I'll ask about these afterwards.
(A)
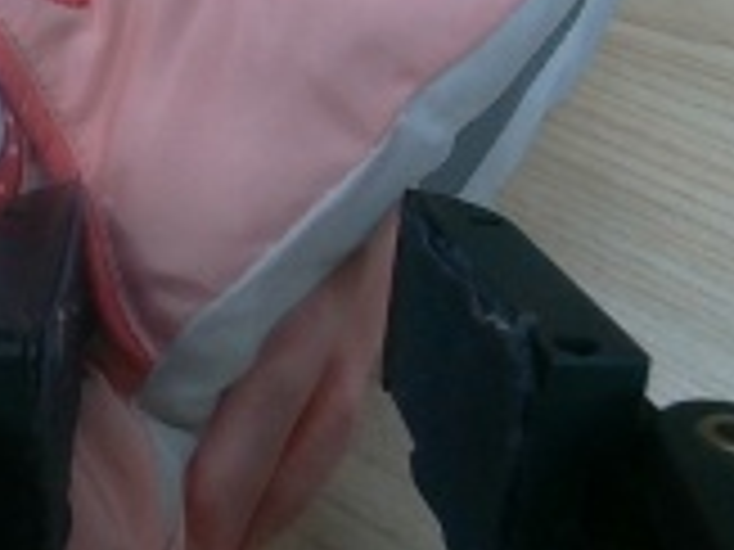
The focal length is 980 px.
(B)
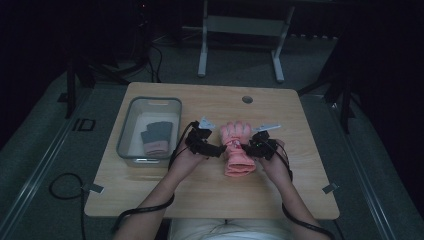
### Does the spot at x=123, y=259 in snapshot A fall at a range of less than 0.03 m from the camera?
No.

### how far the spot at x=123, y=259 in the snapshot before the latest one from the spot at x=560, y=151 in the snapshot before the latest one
0.11 m.

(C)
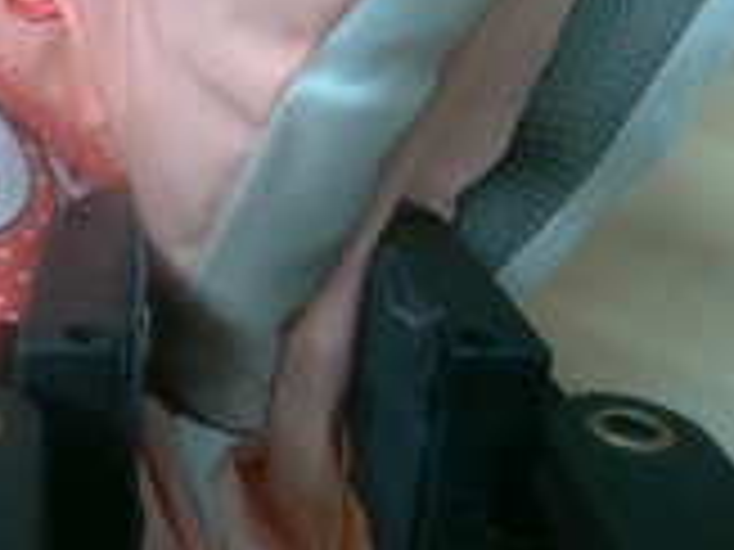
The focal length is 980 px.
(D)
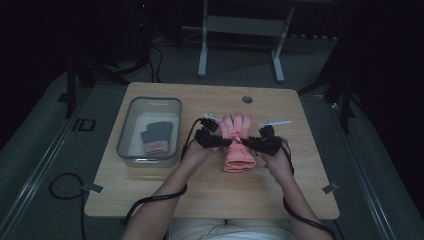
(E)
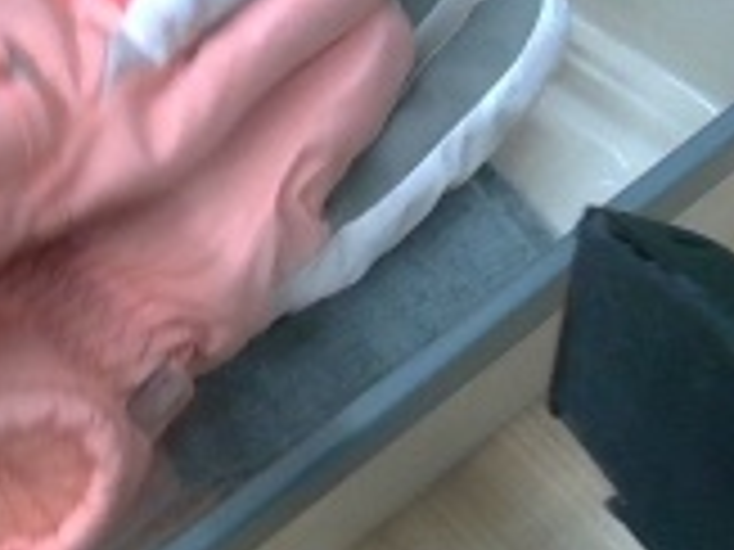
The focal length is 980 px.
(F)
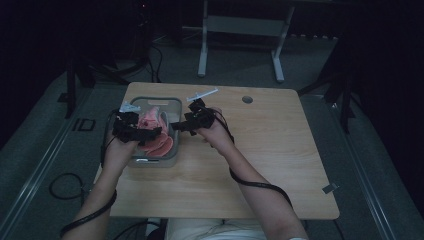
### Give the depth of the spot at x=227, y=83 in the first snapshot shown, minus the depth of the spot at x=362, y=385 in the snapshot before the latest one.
-0.16 m.

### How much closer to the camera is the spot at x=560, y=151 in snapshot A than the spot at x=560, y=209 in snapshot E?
0.09 m.

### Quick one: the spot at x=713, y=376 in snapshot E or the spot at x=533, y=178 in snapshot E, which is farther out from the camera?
The spot at x=533, y=178 in snapshot E.

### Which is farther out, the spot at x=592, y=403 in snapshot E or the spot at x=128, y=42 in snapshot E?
The spot at x=128, y=42 in snapshot E.

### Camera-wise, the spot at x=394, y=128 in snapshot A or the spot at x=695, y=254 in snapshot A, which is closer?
The spot at x=394, y=128 in snapshot A.

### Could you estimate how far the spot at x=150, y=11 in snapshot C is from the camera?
0.08 m.

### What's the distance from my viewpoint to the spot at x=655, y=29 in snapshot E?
0.28 m.

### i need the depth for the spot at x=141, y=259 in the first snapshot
0.09 m.

